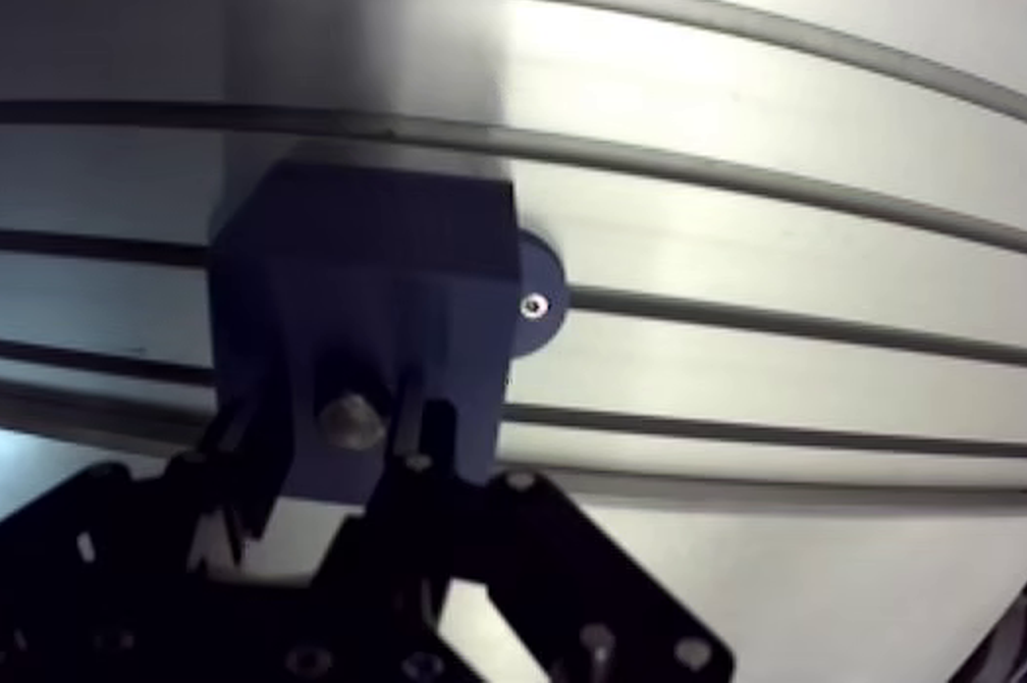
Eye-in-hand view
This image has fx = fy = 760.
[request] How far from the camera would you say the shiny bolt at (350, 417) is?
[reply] 18 cm.
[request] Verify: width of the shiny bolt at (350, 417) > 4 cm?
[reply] No
